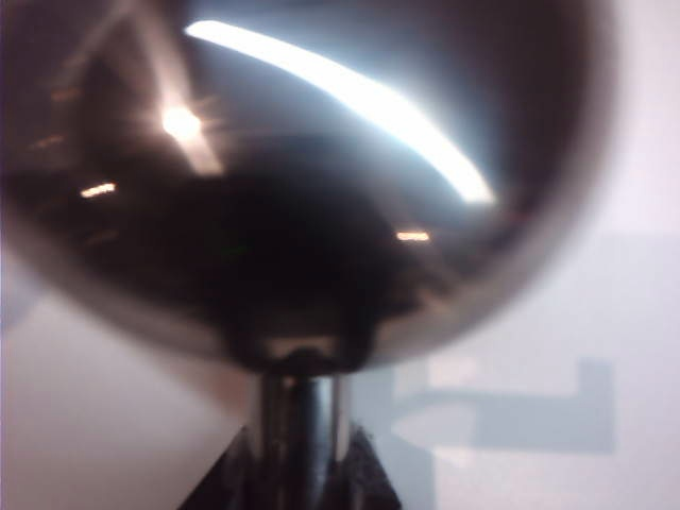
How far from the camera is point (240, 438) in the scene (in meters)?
0.090

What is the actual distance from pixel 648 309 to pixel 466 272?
0.132 feet

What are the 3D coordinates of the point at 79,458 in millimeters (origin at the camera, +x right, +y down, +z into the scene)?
(-58, 44, 105)

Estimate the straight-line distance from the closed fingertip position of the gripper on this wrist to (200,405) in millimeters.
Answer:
25

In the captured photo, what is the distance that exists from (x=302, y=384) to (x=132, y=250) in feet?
0.161

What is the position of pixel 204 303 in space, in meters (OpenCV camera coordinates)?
(-0.030, 0.011, 0.103)

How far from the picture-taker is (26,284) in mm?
104

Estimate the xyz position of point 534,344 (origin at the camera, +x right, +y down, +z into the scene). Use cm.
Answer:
(4.1, 2.0, 10.5)

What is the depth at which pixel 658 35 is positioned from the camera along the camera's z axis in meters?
0.103

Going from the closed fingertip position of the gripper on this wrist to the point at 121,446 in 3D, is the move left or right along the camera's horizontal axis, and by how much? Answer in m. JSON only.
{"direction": "left", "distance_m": 0.040}

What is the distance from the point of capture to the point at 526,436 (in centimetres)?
10.6

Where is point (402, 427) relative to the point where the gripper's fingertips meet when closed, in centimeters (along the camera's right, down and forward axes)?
(2.1, 0.1, 1.0)

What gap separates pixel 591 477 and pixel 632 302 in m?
0.040

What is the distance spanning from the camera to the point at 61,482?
0.345 ft

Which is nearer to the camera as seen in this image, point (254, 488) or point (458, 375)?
point (254, 488)

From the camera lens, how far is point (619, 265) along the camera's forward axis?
0.344 feet

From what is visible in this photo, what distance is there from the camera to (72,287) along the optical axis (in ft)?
0.342

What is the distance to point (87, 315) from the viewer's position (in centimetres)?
10.4

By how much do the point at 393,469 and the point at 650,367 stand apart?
2.38 inches

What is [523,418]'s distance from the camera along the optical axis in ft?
0.348

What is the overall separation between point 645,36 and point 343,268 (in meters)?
0.081

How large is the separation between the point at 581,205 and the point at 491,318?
0.032 meters
